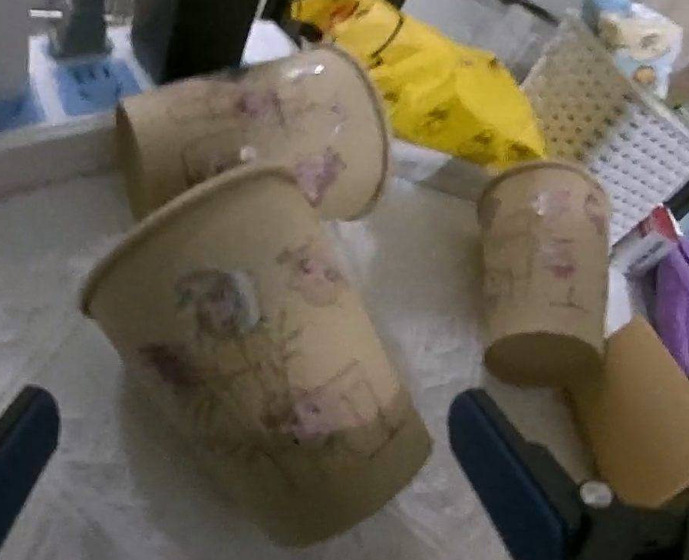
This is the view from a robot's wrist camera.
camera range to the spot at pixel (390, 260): 0.21 m
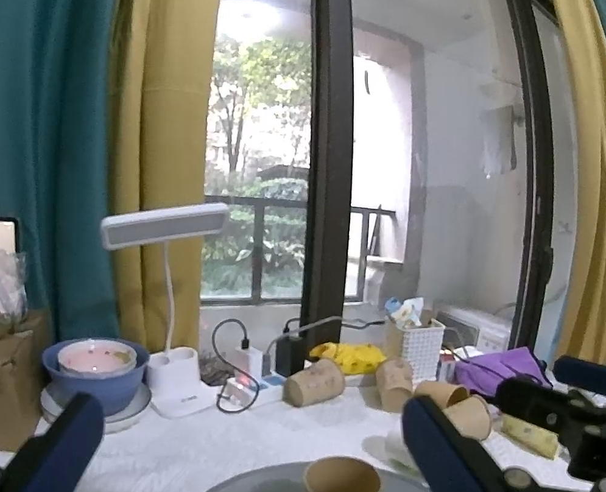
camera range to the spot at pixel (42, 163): 0.48 m
